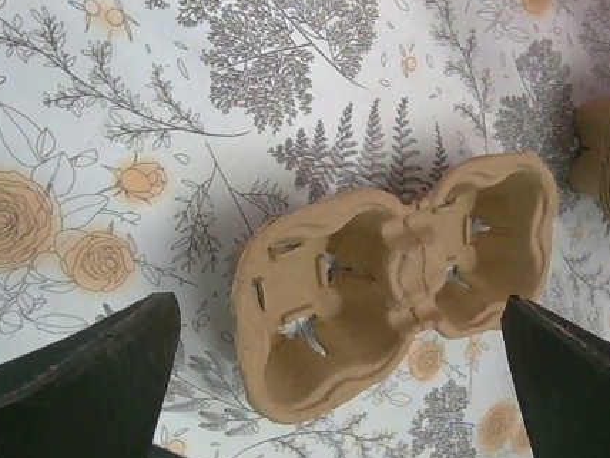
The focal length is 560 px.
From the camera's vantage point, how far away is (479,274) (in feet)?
1.167

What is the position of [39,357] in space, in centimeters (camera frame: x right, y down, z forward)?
(-4.7, 2.3, 10.2)

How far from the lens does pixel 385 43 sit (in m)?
0.302

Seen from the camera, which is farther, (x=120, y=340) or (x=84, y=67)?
(x=84, y=67)

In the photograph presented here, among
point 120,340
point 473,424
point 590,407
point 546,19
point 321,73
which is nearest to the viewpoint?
point 590,407

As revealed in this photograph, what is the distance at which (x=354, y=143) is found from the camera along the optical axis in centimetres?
30.3

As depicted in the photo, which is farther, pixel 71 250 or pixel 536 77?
pixel 536 77

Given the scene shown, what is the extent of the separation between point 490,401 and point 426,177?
0.607 ft

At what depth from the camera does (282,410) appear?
25.7cm

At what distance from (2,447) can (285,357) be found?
213 millimetres

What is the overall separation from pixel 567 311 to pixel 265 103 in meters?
0.308

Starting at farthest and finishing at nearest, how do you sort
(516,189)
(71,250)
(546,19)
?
1. (546,19)
2. (516,189)
3. (71,250)

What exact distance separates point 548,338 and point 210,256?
0.186 m

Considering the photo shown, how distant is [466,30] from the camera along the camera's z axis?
1.080 feet

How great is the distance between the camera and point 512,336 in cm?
13.9

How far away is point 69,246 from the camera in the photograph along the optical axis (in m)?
0.241

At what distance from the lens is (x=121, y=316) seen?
0.126 m

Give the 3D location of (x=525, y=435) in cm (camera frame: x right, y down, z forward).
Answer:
(17.8, 16.7, 43.3)

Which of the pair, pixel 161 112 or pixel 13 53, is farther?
pixel 161 112

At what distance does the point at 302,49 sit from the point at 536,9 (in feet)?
0.588

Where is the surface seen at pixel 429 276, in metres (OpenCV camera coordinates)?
(0.065, 0.025, 0.288)

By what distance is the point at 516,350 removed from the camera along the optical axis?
136mm

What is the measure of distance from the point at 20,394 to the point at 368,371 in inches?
8.54
